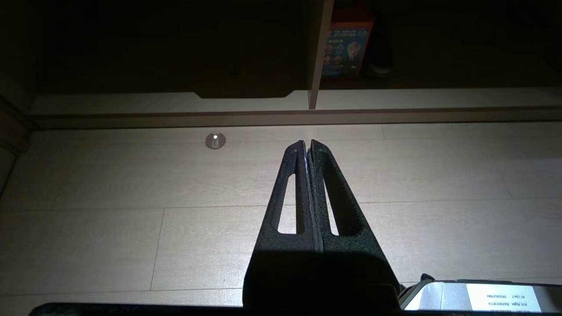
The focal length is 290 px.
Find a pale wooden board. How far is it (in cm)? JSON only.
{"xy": [73, 251], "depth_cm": 69.1}
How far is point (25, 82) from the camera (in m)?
0.789
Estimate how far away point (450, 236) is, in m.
0.715
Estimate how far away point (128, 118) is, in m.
0.807
